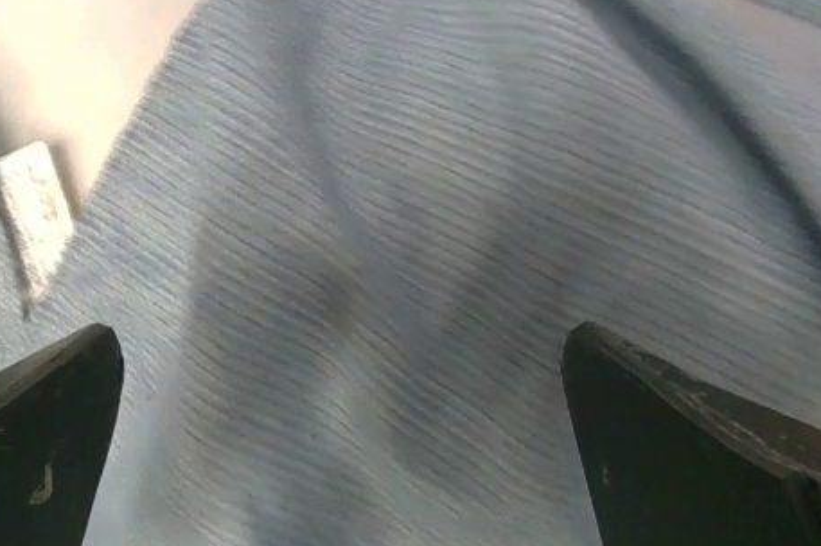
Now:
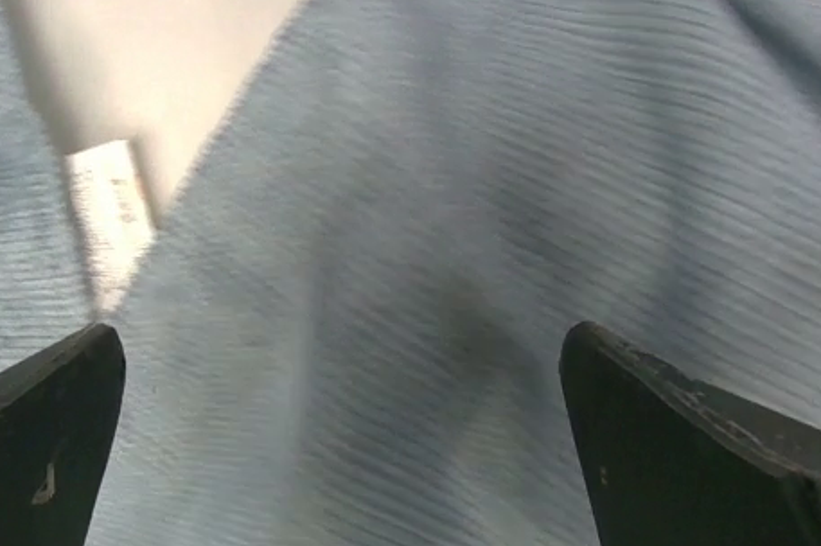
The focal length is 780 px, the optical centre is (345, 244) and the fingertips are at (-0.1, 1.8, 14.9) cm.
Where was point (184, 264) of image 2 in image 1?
[101, 252]
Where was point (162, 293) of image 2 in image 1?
[84, 281]
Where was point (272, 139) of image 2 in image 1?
[172, 131]
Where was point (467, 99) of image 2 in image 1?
[334, 80]
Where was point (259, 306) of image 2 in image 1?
[165, 285]
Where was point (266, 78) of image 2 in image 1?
[167, 76]
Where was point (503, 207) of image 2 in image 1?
[366, 177]
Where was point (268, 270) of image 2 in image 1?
[172, 251]
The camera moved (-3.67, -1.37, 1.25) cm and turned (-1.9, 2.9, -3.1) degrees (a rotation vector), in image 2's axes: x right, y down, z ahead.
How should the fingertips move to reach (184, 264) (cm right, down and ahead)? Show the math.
In image 1: (101, 252)
Lens distortion: small
Without the rotation = (101, 252) rotated by (1.9, -2.9, 3.1) degrees = (57, 212)
Disparity in x = 57 − 184 = -127 px
Pixels from centre = 57 − 345 = -288 px
Depth = (focal length × move right − pixels from centre × move ahead) / disparity = (780 × (-3.67) − (-288) × 1.25) / (-127) = (-2862.6 − (-360)) / (-127) = -2502.6 / (-127) = 19.7 cm
Right of the camera = (x − centre x) × depth / focal length = (184 − 345) × 19.7 / 780 = -4.1 cm
Down from the camera = (y − centre y) × depth / focal length = (264 − 244) × 19.7 / 780 = 0.5 cm
Offset = (right, down, depth) − fingertips = (-4.1, 0.5, 19.7) − (-0.1, 1.8, 14.9) = (-4.0, -1.3, 4.8) cm
Between the fingers? no
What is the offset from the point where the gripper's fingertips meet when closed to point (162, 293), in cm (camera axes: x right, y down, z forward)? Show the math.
In image 1: (84, 281)
Lens distortion: small
Without the rotation = (84, 281) rotated by (1.9, -2.9, 3.1) degrees = (39, 240)
Disparity in x = 39 − 162 = -123 px
Pixels from centre = 39 − 345 = -306 px
Depth = (focal length × move right − pixels from centre × move ahead) / disparity = (780 × (-3.67) − (-306) × 1.25) / (-123) = (-2862.6 − (-382.5)) / (-123) = -2480.1 / (-123) = 20.2 cm
Right of the camera = (x − centre x) × depth / focal length = (162 − 345) × 20.2 / 780 = -4.7 cm
Down from the camera = (y − centre y) × depth / focal length = (293 − 244) × 20.2 / 780 = 1.3 cm
Offset = (right, down, depth) − fingertips = (-4.7, 1.3, 20.2) − (-0.1, 1.8, 14.9) = (-4.6, -0.5, 5.3) cm
Between the fingers? no
